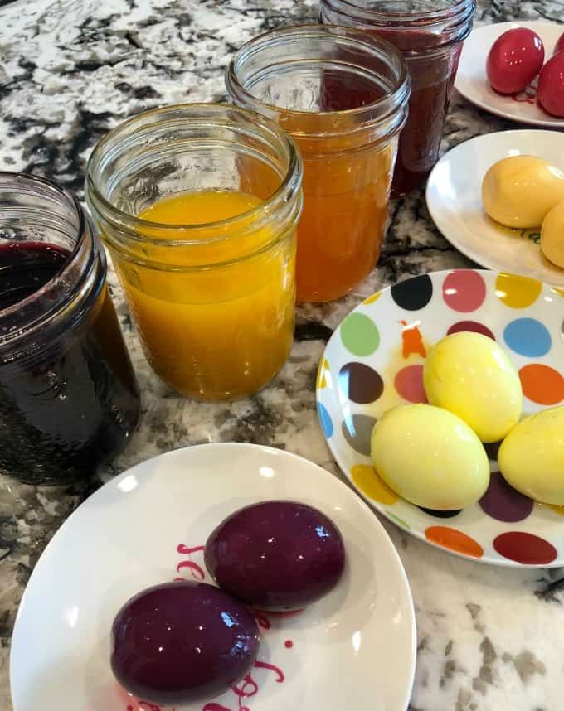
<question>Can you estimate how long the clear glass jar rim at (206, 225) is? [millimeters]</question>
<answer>About 83 mm.</answer>
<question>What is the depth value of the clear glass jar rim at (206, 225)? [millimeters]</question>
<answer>About 353 mm.</answer>
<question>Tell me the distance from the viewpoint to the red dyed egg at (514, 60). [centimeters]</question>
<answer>About 56.9 cm.</answer>
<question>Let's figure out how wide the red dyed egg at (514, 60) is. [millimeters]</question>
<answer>About 43 mm.</answer>
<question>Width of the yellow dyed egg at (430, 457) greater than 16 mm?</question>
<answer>Yep.</answer>
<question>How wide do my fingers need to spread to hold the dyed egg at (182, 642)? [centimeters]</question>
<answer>About 4.3 cm.</answer>
